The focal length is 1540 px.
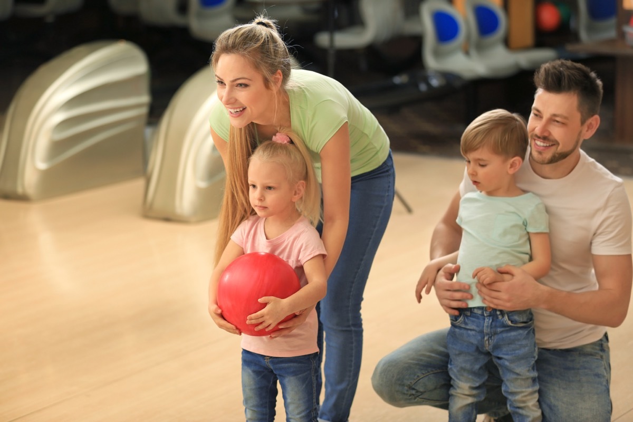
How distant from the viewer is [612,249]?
3861 mm

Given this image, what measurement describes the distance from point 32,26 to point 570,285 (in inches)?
473

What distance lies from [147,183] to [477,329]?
5645 mm

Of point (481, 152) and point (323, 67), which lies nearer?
point (481, 152)

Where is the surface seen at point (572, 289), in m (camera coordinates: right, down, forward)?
(0.68, 0.21, 4.05)

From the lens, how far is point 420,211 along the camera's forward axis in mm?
9214

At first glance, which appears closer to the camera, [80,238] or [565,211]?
[565,211]

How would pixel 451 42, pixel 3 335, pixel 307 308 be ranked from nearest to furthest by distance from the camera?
pixel 307 308 < pixel 3 335 < pixel 451 42

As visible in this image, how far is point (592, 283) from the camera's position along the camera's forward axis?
4106 millimetres

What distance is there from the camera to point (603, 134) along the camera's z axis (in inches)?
508

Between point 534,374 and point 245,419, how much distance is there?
1.33 meters

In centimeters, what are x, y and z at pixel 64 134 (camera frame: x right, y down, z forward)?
(-167, -51, 1016)

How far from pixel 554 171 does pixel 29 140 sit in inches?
254

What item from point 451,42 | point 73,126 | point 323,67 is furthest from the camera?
point 323,67

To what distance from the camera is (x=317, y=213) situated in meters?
3.88

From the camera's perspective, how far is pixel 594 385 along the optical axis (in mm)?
4061

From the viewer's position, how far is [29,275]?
24.7 feet

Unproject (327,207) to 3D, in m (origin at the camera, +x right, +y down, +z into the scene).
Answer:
(0.03, -0.01, 3.80)

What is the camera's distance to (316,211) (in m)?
3.87

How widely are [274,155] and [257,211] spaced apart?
0.47ft

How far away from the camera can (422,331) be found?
611cm

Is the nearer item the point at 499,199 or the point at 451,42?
the point at 499,199

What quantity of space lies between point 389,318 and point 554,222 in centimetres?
244
